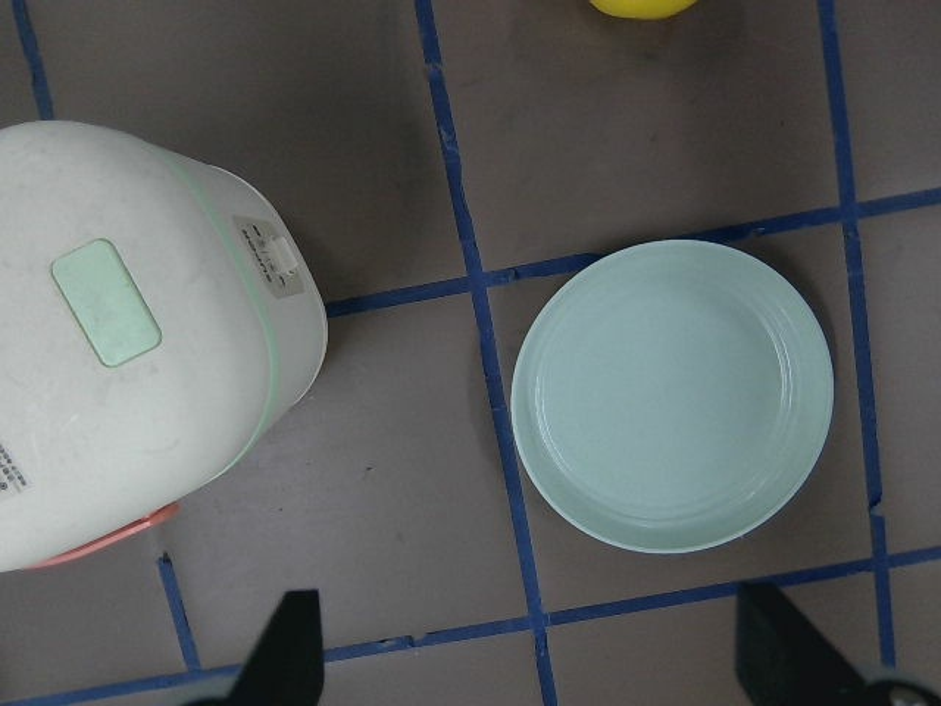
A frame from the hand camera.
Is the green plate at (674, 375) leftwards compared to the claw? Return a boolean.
false
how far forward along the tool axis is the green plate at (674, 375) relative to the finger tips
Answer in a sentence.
In the pointing direction, the distance still to close between the jaws and the green plate at (674, 375) is 11.2 in.
